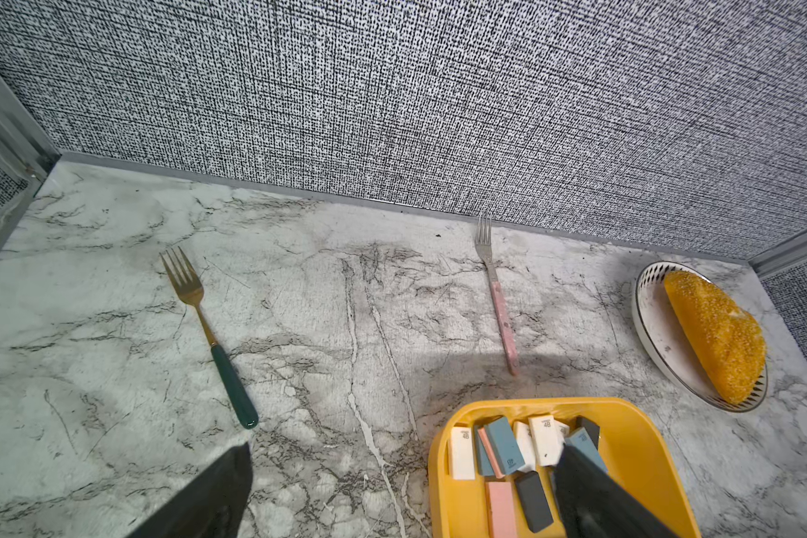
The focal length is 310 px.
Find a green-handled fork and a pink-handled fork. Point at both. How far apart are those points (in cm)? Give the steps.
Green-handled fork: at (230, 377), depth: about 29.2 cm
Pink-handled fork: at (503, 318), depth: about 39.2 cm
Difference in the image plane: about 29.3 cm
Depth difference = 39.2 - 29.2 = 10.0 cm
Distance = sqrt(difference in the image plane^2 + depth difference^2) = sqrt(29.3^2 + 10.0^2) = 31.0 cm
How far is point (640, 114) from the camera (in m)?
0.372
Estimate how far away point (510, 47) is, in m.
0.313
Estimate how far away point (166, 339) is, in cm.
29.9
